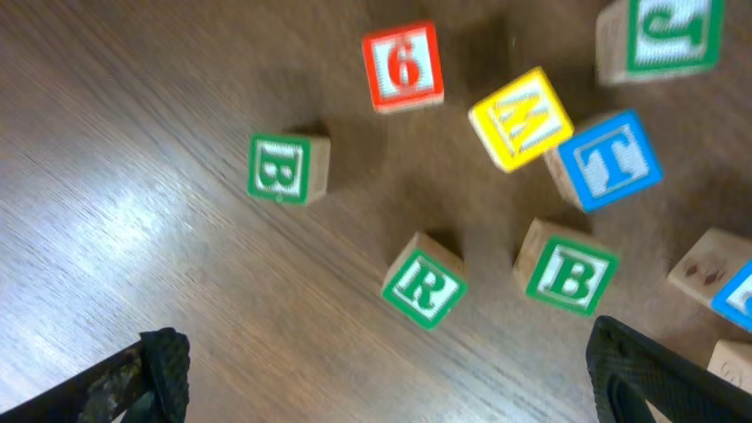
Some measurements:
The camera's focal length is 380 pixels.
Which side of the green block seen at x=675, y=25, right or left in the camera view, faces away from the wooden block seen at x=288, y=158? right
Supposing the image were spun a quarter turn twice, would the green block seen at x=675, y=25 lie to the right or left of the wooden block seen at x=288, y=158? left
